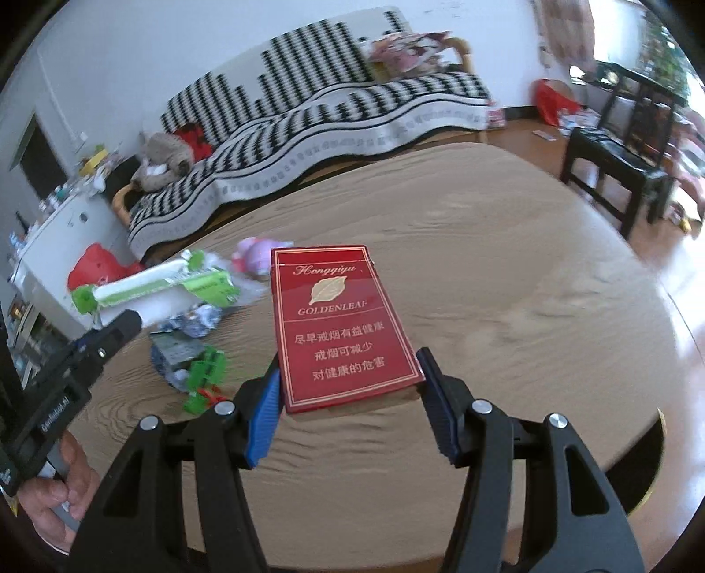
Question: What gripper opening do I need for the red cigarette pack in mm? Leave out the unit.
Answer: 54

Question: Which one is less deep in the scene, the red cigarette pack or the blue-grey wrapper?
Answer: red cigarette pack

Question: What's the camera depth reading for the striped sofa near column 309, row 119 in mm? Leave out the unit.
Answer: 800

